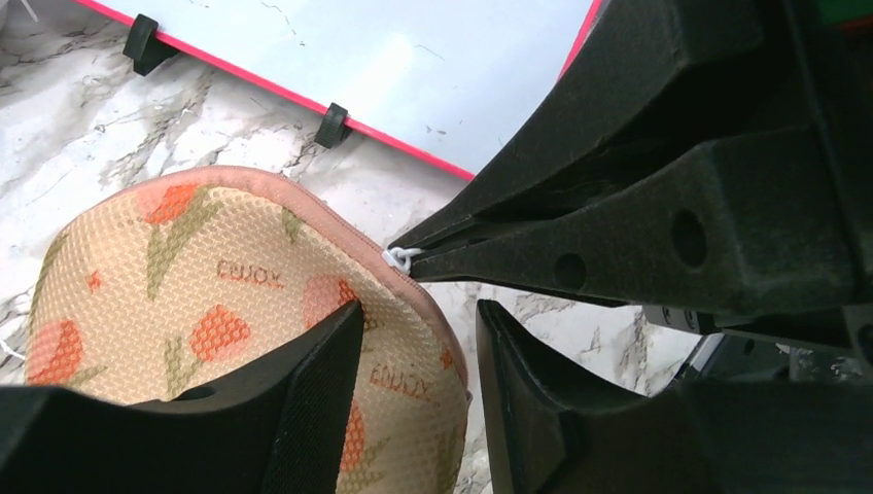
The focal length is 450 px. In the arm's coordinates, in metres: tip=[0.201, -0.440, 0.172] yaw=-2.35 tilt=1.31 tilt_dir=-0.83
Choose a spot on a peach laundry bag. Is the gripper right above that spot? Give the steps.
Peach laundry bag: at (210, 261)
Where the gripper would land: (418, 308)
Error right in the picture ~ -0.070 m
Error up in the picture ~ 0.014 m
Picture right, in the arm's axes = (cos(yaw), sin(yaw)) = (cos(-2.35), sin(-2.35)) = (-0.703, -0.711)
Picture up, in the arm's axes = (-sin(yaw), cos(yaw)) = (0.711, -0.703)
Move = error right * picture right + error up * picture up = -0.070 * (-0.703, -0.711) + 0.014 * (0.711, -0.703) = (0.059, 0.040) m
New position = tip + move = (0.201, -0.440) + (0.059, 0.040) = (0.260, -0.400) m
Distance to move = sqrt(0.059**2 + 0.040**2) = 0.071 m
Lined up (within 0.02 m)? 0.071 >= 0.02, so no
